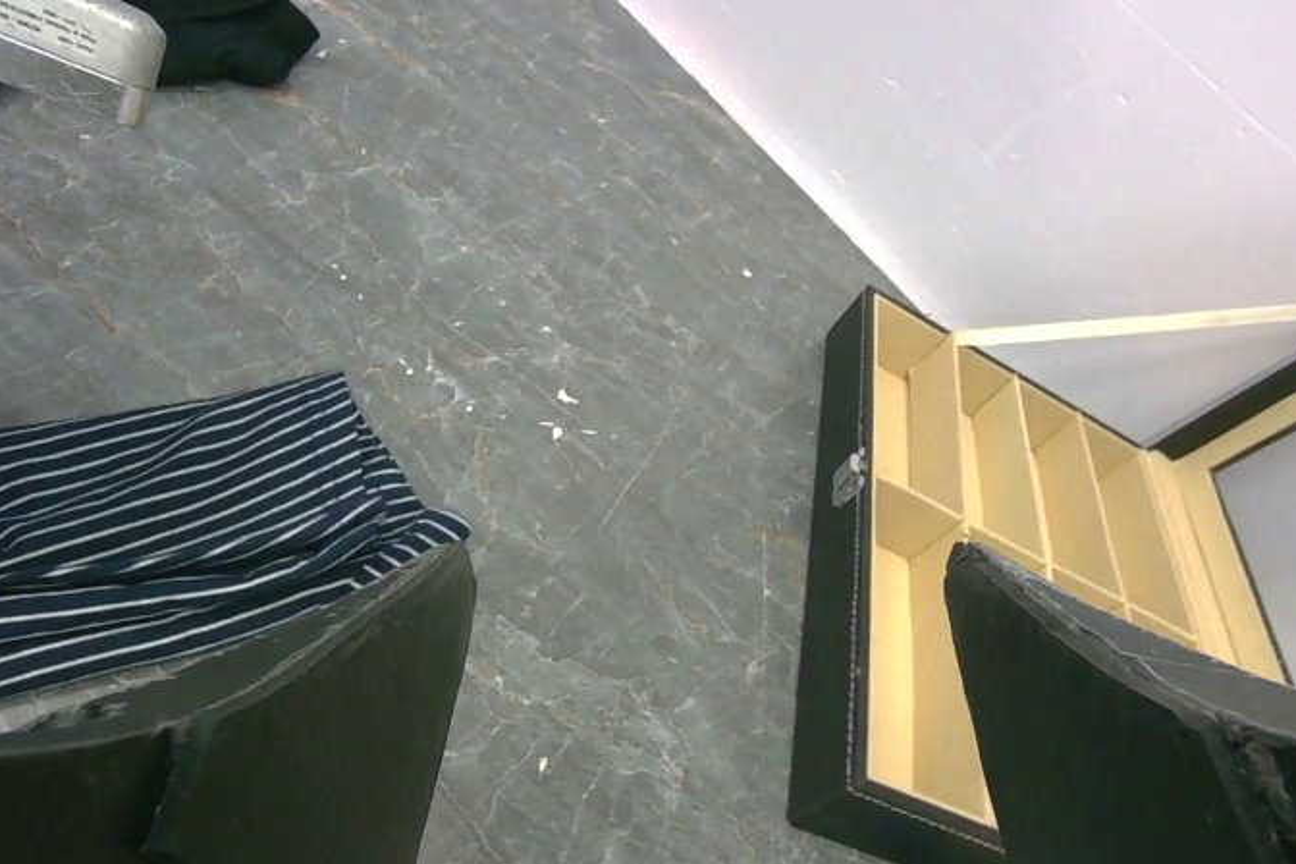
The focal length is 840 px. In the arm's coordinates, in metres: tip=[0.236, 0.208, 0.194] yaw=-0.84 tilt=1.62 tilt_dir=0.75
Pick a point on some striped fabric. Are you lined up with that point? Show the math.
Striped fabric: pixel (151, 531)
Spot straight below the gripper: (442, 853)
Gap right in the picture: about -0.118 m
Gap up in the picture: about 0.080 m
Picture right, in the arm's axes = (cos(yaw), sin(yaw)) = (cos(-0.84), sin(-0.84)) = (0.667, -0.745)
Picture up, in the arm's axes = (-sin(yaw), cos(yaw)) = (0.745, 0.667)
Move = gap right * picture right + gap up * picture up = -0.118 * (0.667, -0.745) + 0.080 * (0.745, 0.667) = (-0.019, 0.141) m
Target = tip + move = (0.236, 0.208) + (-0.019, 0.141) = (0.217, 0.349) m
Length of the move = sqrt((-0.019)^2 + 0.141^2) = 0.142 m
Lined up (within 0.02 m)? 0.142 >= 0.02, so no
